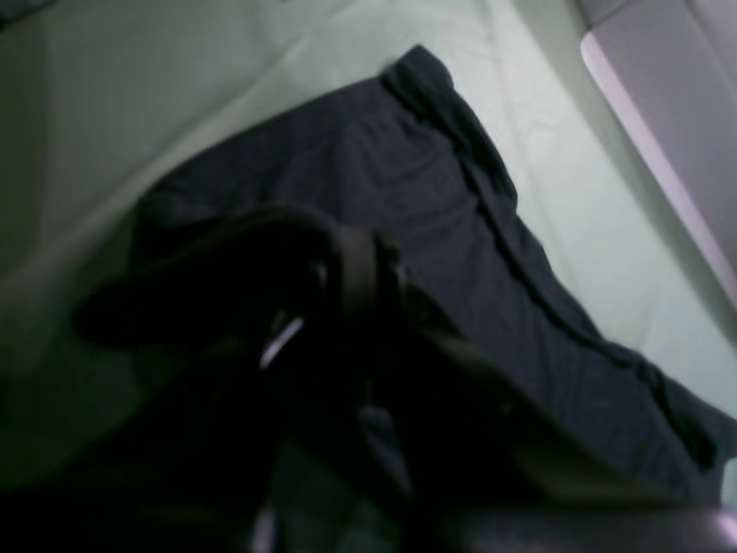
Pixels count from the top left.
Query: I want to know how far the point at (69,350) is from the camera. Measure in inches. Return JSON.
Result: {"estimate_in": 8}
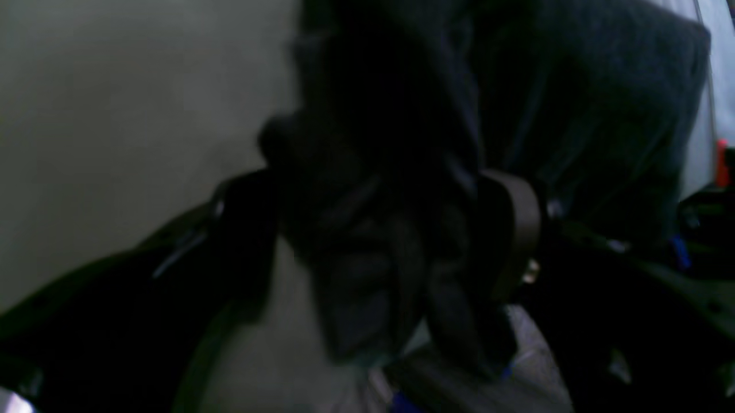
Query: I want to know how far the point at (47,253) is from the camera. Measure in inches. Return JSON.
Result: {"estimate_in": 3}
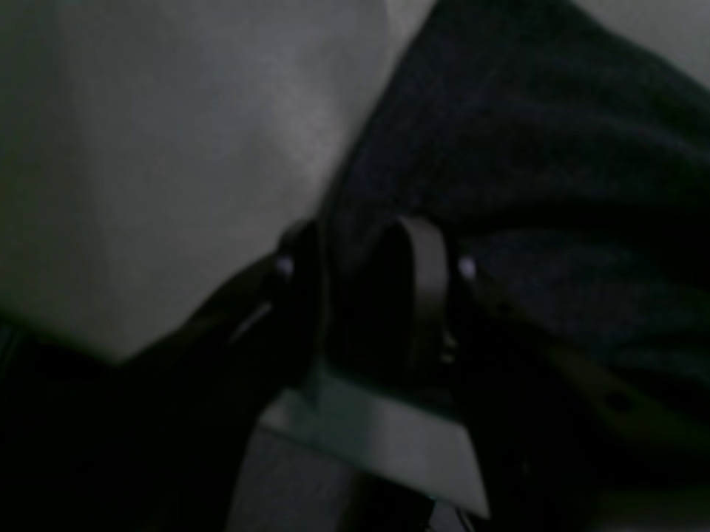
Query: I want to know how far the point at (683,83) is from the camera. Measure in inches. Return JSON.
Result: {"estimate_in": 5}
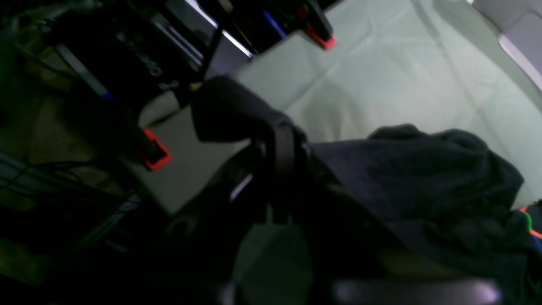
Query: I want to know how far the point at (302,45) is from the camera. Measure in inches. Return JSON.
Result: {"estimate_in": 16}
